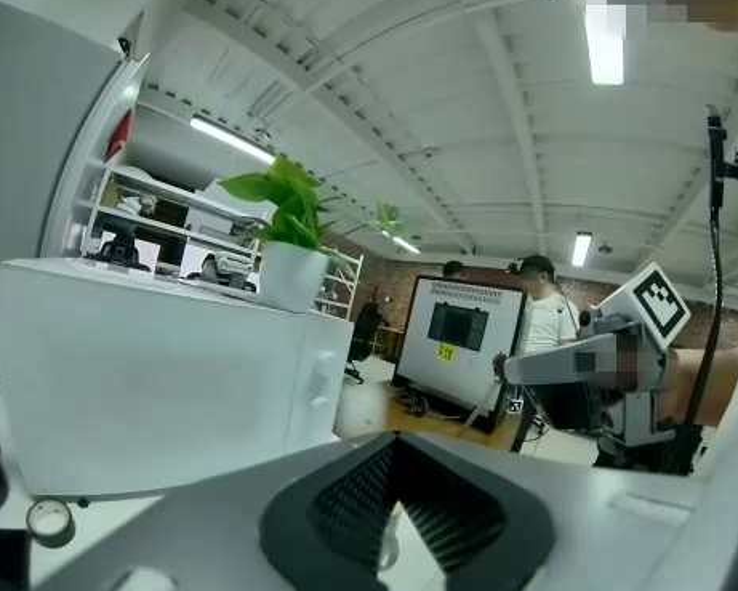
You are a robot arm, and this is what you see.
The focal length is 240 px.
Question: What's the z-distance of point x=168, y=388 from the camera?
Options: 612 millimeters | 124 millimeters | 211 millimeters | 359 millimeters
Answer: 211 millimeters

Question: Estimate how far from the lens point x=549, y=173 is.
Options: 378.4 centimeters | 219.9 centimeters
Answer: 219.9 centimeters

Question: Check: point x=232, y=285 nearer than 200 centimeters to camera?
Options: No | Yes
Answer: Yes

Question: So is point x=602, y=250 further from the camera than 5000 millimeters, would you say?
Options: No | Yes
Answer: No

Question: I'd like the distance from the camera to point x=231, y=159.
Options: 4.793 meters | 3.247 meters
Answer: 3.247 meters

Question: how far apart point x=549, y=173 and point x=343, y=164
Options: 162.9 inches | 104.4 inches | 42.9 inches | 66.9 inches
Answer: 104.4 inches

